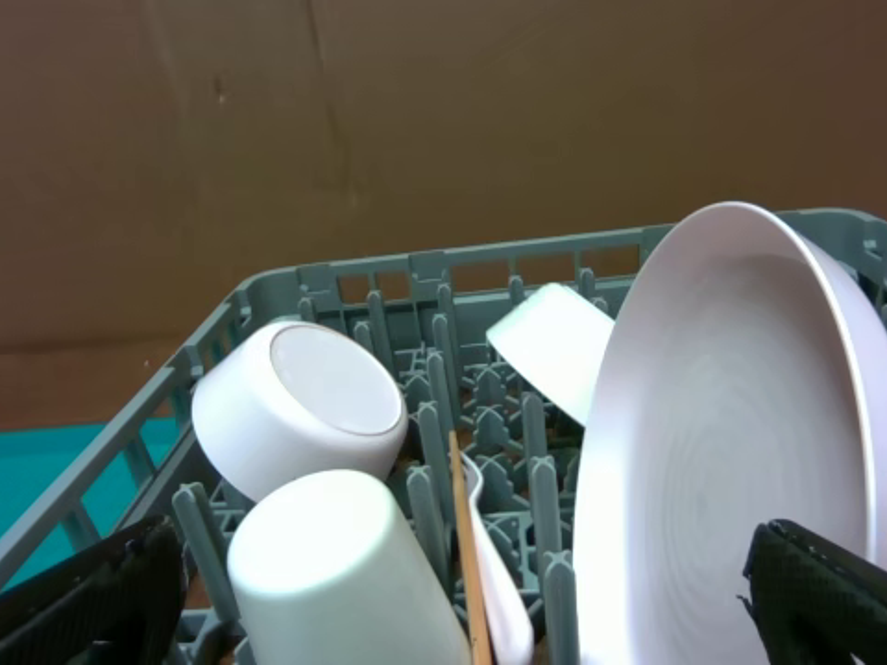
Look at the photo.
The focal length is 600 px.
TCP correction for the cup @ [342, 599] (m; count right and down as positive):
(-0.036, 0.073)
the thin wooden stick @ [473, 590] L-R distance from jaws (m; positive means right):
0.003
Vertical direction from the gripper axis to the thin wooden stick @ [473, 590] in wrist view:
down
